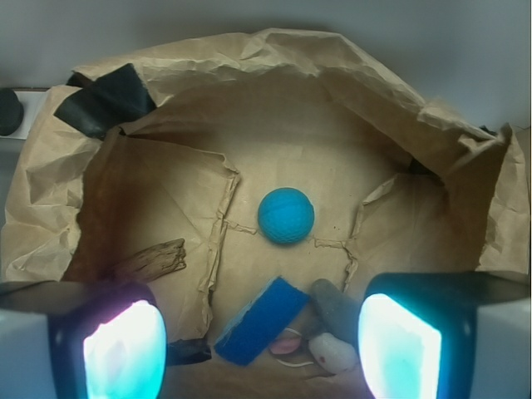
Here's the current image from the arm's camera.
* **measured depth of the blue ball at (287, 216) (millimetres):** 193
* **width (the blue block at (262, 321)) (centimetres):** 3.1
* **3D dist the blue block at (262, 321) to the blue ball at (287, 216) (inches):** 3.1
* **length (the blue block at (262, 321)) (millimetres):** 71
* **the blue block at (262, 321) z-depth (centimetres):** 19.7
